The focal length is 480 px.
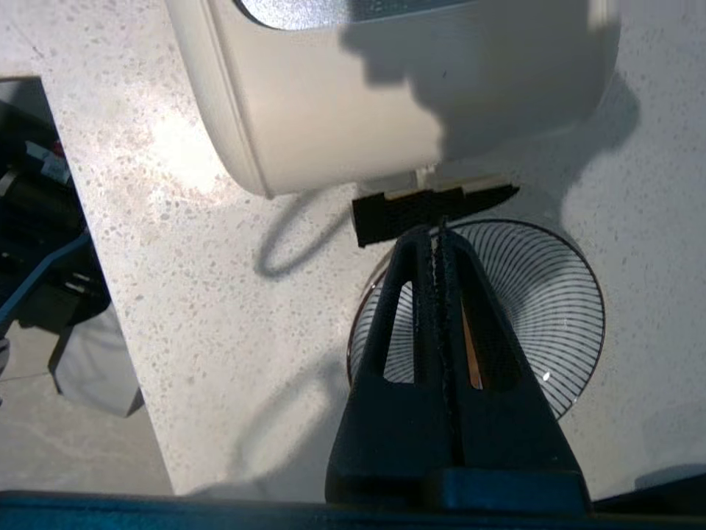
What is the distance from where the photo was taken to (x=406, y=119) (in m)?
0.13

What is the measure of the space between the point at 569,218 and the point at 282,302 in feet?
0.69

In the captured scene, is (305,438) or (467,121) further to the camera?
(305,438)

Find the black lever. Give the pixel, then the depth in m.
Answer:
(432, 207), 0.161 m

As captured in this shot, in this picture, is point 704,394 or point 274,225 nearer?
point 274,225

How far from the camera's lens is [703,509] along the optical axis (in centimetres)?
43.6

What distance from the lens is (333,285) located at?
32.2 cm

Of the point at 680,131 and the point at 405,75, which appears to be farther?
the point at 680,131

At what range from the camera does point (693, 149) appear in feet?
1.06

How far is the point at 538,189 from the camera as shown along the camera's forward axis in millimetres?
318

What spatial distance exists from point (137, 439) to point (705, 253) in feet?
4.96

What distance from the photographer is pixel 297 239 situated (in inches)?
12.13

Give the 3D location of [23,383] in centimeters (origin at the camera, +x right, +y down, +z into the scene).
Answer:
(-92.6, 33.3, 139.0)

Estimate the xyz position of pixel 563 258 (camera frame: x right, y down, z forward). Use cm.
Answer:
(14.3, -0.4, 31.2)

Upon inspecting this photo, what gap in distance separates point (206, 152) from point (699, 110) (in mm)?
334

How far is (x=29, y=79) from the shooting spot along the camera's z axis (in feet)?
0.87

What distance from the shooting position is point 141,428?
4.653 feet

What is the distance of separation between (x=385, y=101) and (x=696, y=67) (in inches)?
11.80
